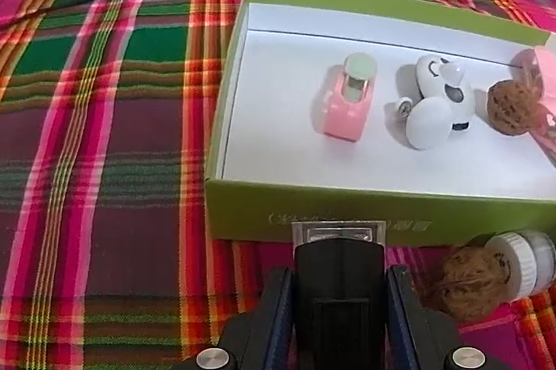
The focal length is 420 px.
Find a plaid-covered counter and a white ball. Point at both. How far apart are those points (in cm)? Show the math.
Plaid-covered counter: at (78, 130), depth ≈ 17.6 cm
White ball: at (428, 125), depth ≈ 19.2 cm
Gap across the image ≈ 16.8 cm
Depth gap = 19.2 − 17.6 = 1.6 cm
Straight-line distance = √(gap across the image² + depth gap²) = √(16.8² + 1.6²) = 16.9 cm
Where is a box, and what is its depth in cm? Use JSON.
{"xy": [426, 221], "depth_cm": 15.1}
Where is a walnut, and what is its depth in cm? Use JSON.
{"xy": [509, 110], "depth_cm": 21.0}
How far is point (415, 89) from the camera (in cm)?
23.4
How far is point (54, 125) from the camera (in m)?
0.175
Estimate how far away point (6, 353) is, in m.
0.106
